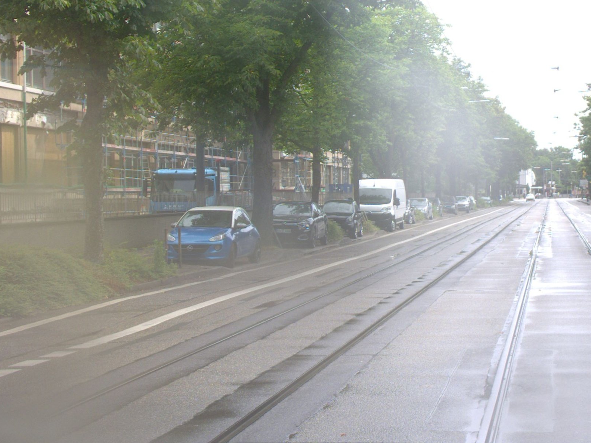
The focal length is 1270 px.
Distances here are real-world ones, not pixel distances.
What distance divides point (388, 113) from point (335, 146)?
29.6 ft

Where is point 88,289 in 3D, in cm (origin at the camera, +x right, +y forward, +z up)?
(-339, 2079, -110)

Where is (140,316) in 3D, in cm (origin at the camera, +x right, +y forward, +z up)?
(-211, 1718, -128)

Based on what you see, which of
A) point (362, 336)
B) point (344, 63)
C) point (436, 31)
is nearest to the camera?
point (362, 336)

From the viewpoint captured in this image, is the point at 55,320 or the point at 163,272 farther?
the point at 163,272

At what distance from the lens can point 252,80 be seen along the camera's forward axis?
31917 millimetres

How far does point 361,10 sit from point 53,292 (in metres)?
18.4

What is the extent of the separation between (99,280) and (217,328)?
6541mm

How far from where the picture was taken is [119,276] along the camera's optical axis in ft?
74.1

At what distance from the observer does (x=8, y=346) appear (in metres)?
14.4

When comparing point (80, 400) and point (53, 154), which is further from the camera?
point (53, 154)

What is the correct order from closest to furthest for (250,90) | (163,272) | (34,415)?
(34,415) → (163,272) → (250,90)

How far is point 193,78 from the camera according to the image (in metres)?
32.2

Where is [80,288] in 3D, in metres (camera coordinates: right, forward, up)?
(-3.44, 20.33, -1.06)

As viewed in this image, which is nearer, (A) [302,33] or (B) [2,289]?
(B) [2,289]

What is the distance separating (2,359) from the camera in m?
13.0

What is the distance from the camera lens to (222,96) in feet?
116

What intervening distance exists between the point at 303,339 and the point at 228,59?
18.9 meters

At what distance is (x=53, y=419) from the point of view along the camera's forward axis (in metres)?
8.96

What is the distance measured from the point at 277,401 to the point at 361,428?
4.34 ft

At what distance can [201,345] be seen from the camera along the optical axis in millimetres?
13372

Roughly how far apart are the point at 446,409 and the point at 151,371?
3275 millimetres

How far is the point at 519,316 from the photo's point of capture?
625 inches
